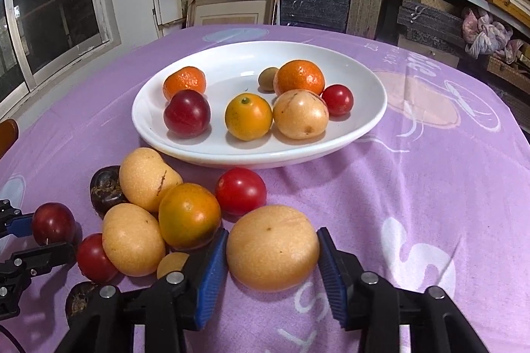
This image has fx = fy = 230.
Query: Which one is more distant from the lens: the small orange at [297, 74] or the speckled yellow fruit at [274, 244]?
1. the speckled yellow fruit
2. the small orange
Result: 2.
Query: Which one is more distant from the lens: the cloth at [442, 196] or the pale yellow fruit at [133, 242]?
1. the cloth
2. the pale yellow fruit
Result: 1.
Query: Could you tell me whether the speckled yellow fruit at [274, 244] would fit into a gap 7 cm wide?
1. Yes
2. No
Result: 1.
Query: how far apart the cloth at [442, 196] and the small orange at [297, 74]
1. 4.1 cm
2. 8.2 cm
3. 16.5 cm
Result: 3.
